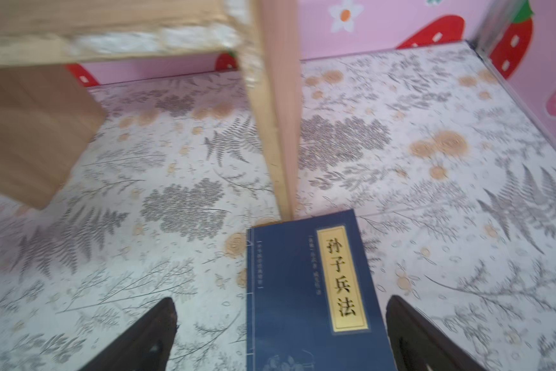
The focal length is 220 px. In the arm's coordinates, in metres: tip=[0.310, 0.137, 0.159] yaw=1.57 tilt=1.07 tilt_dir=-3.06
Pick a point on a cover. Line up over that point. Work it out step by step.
Cover: at (315, 328)
Where the gripper would land: (298, 327)
Error right in the image: about 0.017 m
Error up in the image: about -0.001 m
Image right, in the arm's axes = (cos(yaw), sin(yaw)) = (cos(1.57), sin(1.57)) = (0.001, 1.000)
Image up, in the arm's axes = (-sin(yaw), cos(yaw)) = (-1.000, 0.001)
Move = error right * image right + error up * image up = 0.017 * (0.001, 1.000) + (-0.001) * (-1.000, 0.001) = (0.001, 0.017) m
New position = tip + move = (0.310, 0.137) + (0.001, 0.017) = (0.311, 0.154) m
Length of the move = sqrt(0.001^2 + 0.017^2) = 0.017 m
Lined up to begin with (within 0.02 m)? 0.017 < 0.02, so yes
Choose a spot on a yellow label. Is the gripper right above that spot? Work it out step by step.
Yellow label: at (347, 315)
Where the gripper would land: (298, 327)
Error right in the image: about 0.047 m
Error up in the image: about 0.008 m
Image right, in the arm's axes = (cos(yaw), sin(yaw)) = (cos(1.57), sin(1.57)) = (0.001, 1.000)
Image up, in the arm's axes = (-sin(yaw), cos(yaw)) = (-1.000, 0.001)
Move = error right * image right + error up * image up = 0.047 * (0.001, 1.000) + 0.008 * (-1.000, 0.001) = (-0.008, 0.047) m
New position = tip + move = (0.310, 0.137) + (-0.008, 0.047) = (0.302, 0.184) m
Length of the move = sqrt((-0.008)^2 + 0.047^2) = 0.048 m
Lined up (within 0.02 m)? 0.048 >= 0.02, so no
